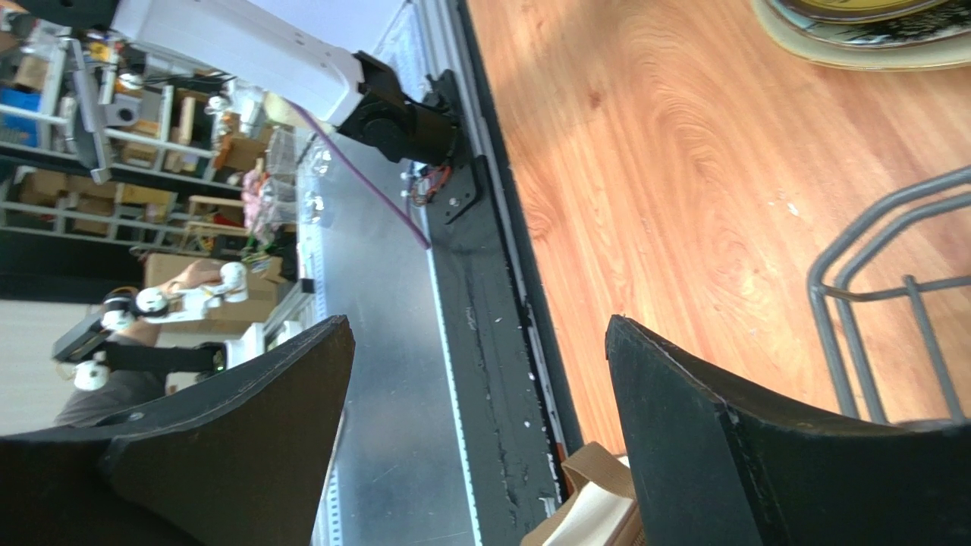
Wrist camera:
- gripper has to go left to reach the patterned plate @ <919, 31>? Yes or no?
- No
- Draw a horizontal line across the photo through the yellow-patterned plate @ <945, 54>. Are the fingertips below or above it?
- Below
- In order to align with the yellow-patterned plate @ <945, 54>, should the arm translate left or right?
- Right
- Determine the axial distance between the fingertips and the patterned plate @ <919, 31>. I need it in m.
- Approximately 0.157 m
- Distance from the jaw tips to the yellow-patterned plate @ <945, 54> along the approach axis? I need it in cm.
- Approximately 14.1 cm
